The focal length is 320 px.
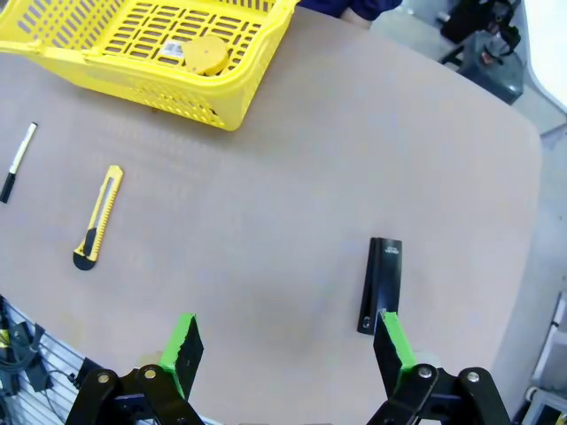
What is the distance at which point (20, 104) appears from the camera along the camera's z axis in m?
0.390

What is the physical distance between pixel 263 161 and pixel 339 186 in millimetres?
99

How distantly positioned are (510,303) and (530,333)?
145.0 cm

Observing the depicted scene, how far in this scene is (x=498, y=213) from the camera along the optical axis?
0.400 meters

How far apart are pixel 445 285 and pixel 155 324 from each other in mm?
380

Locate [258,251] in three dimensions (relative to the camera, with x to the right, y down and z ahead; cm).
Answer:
(-3.0, 3.8, 38.2)

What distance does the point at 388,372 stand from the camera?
106mm

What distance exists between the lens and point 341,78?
1.335 ft

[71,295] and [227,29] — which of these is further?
[227,29]

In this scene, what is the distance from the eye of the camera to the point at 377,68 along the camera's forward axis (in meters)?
0.410

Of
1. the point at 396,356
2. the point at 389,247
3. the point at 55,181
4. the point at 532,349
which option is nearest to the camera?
the point at 396,356

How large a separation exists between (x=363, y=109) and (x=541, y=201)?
5.442ft

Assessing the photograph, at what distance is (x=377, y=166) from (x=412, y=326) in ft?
0.700

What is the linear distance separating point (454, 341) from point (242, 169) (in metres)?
0.367

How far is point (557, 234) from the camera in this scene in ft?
4.496

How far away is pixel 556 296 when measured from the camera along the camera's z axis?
1.334 metres

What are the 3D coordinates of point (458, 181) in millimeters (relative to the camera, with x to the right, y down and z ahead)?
(243, -54, 401)

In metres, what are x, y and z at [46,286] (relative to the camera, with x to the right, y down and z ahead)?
(-0.340, 0.095, 0.366)

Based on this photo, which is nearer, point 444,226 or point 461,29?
point 444,226

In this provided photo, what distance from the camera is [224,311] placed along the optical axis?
37.4 centimetres

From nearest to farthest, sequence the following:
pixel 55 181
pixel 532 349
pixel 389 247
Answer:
1. pixel 389 247
2. pixel 55 181
3. pixel 532 349

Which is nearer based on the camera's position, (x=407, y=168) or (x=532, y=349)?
(x=407, y=168)

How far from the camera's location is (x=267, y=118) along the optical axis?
398mm
